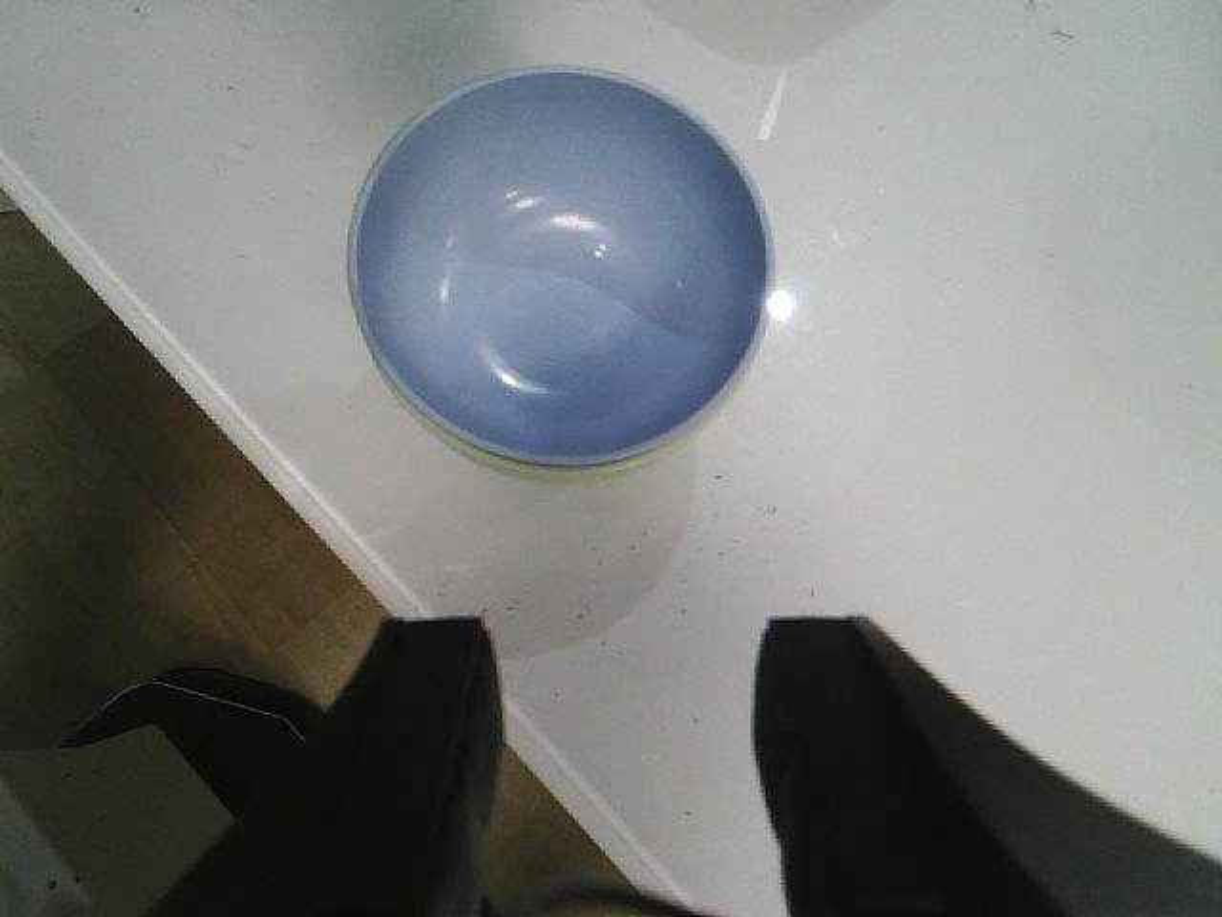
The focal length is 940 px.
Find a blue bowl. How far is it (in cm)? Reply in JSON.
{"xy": [558, 247], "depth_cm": 35.7}
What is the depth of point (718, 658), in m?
0.325
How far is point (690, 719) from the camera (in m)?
0.317
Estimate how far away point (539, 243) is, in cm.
35.5
